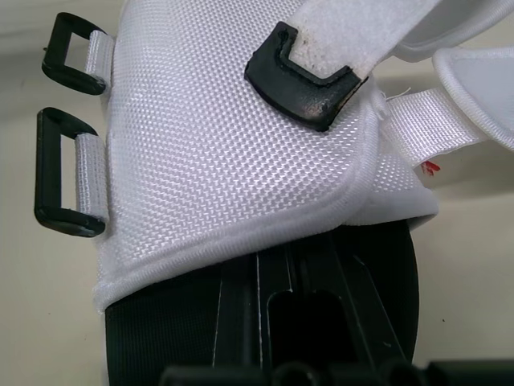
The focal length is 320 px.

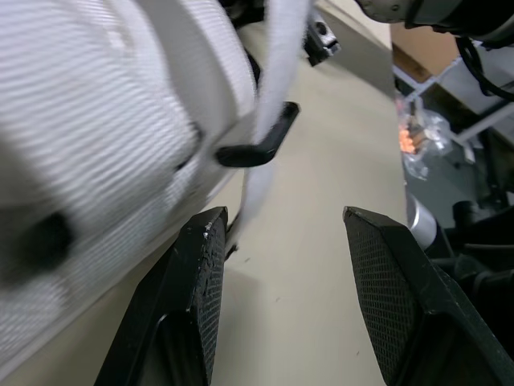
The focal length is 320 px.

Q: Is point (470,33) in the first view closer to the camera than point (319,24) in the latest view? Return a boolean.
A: true
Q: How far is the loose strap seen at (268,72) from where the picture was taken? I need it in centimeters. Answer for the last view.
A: 7.4 centimeters
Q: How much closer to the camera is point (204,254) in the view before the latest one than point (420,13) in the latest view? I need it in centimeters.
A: 16.6 centimeters
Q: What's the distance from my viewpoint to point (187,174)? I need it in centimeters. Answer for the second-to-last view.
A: 7.6 centimeters
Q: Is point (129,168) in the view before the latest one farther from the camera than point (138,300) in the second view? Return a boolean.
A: true
